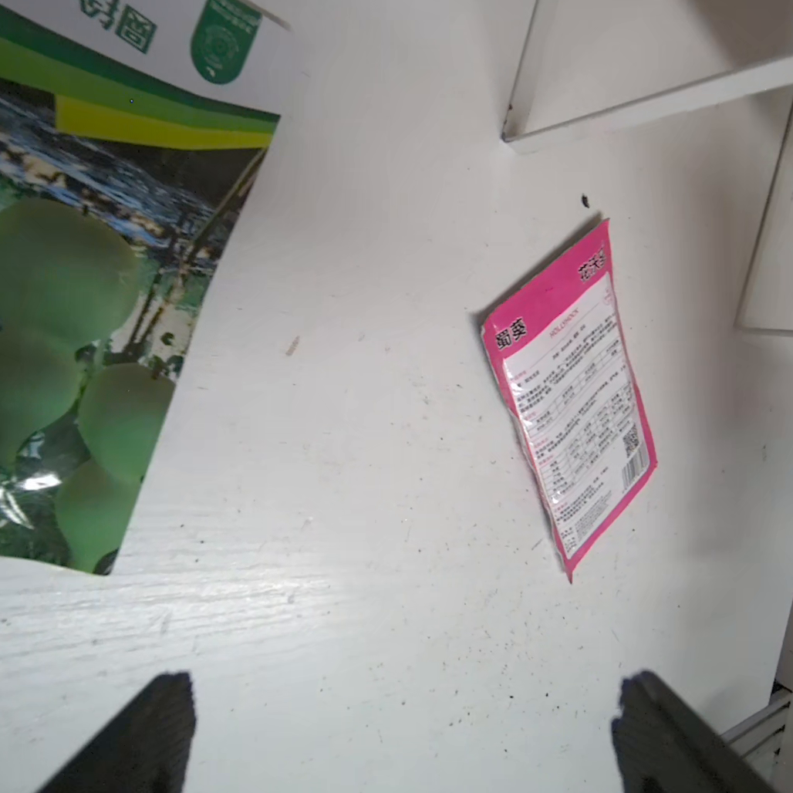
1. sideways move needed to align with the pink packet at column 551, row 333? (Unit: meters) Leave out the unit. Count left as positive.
-0.077
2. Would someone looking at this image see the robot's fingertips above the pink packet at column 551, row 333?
no
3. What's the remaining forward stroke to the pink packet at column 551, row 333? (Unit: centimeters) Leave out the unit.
20.0
